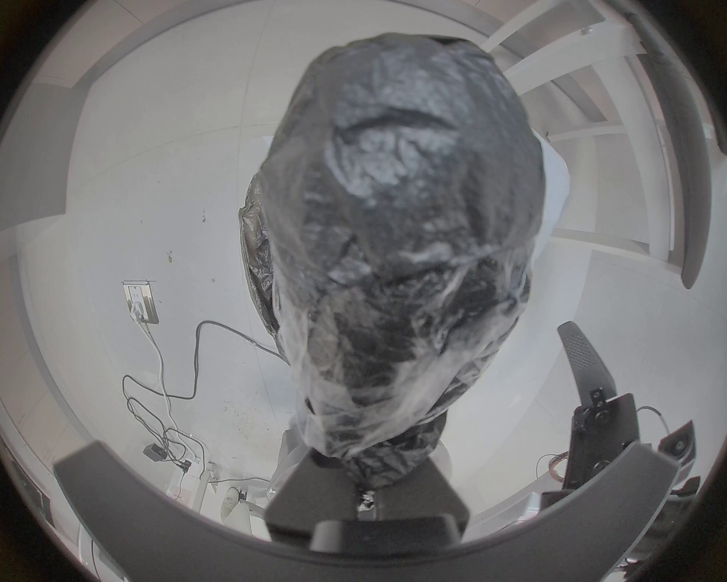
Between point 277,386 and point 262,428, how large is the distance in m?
0.234

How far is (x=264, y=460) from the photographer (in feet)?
1.990

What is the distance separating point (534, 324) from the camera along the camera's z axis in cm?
57.9

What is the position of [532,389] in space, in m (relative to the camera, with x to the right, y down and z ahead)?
(0.897, 0.522, 0.766)

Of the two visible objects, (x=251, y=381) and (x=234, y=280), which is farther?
(x=251, y=381)

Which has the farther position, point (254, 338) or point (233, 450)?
point (233, 450)

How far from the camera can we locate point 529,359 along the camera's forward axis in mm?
648

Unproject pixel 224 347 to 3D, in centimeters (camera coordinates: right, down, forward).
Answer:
(-34.8, 14.1, 41.7)

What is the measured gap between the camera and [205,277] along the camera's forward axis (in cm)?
35.7

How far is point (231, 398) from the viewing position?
18.59 inches

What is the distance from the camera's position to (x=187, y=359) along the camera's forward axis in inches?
16.15

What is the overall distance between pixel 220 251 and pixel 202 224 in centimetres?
7.2

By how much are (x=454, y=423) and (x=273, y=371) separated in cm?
74.3

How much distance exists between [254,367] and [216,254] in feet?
0.963

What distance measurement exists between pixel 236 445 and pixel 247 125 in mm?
1002

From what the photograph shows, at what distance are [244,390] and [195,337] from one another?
20.4cm

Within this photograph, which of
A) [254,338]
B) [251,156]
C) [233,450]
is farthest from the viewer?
[233,450]

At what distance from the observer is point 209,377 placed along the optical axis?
439 mm

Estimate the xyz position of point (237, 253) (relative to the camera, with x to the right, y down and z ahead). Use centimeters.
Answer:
(-25.8, -7.7, 35.7)

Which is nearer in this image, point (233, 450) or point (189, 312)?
point (189, 312)

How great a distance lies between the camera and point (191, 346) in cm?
40.1

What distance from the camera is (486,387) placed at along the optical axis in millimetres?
636

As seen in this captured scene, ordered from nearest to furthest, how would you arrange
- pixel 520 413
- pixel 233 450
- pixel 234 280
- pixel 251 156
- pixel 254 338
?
pixel 251 156 < pixel 234 280 < pixel 254 338 < pixel 233 450 < pixel 520 413
